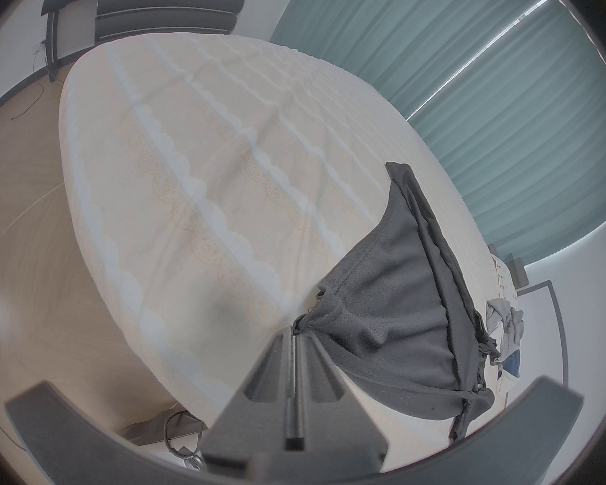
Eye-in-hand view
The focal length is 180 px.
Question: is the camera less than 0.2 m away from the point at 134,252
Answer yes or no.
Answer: Yes

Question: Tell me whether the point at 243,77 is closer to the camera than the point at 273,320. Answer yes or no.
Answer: No

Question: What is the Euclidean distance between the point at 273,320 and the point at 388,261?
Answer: 0.136 m

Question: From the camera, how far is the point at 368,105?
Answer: 0.496 m

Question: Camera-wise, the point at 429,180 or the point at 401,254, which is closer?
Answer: The point at 401,254

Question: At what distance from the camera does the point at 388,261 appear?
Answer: 0.184 m

